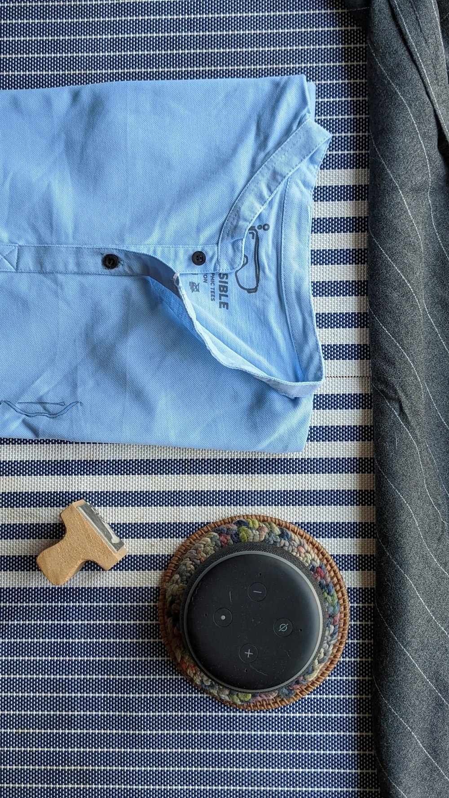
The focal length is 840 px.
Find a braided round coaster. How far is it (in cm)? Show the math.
Location: (272, 538)
Endpoints: (189, 536), (325, 677)
Span in the image = √((325 - 189)² + (677 - 536)²) = 196 px
Real span ≈ 13.4 cm
Distance = focal length · real span / span in the image = 840 · 13.4 / 196 = 57.4 cm
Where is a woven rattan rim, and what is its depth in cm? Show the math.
Location: (334, 580)
Endpoints: (174, 553), (340, 654)
Span in the image = √((340 - 174)² + (654 - 553)²) = 194 px
Real span ≈ 13.4 cm
Distance = focal length · real span / span in the image = 840 · 13.4 / 194 = 58.0 cm
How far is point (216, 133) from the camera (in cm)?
55.8
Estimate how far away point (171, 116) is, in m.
0.561
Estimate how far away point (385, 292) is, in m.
0.562
